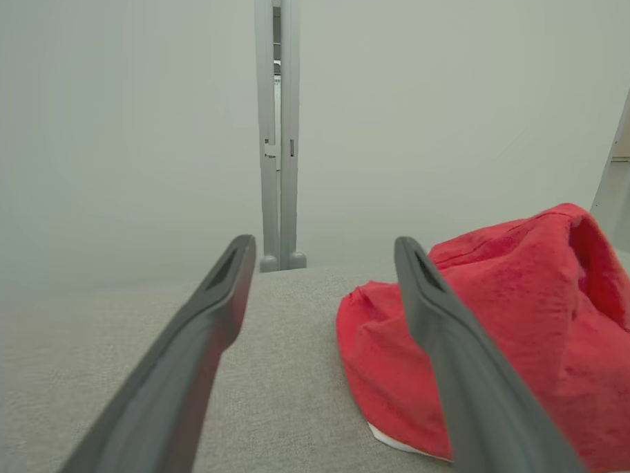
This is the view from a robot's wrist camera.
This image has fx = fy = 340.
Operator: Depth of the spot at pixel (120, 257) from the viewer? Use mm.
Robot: 674 millimetres
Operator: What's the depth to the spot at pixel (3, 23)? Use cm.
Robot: 48.2 centimetres
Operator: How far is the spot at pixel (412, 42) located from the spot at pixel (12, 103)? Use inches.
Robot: 28.8 inches
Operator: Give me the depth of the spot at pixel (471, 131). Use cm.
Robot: 79.3 centimetres
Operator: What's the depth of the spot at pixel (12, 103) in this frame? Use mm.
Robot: 525 millimetres
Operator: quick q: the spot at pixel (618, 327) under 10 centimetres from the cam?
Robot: no
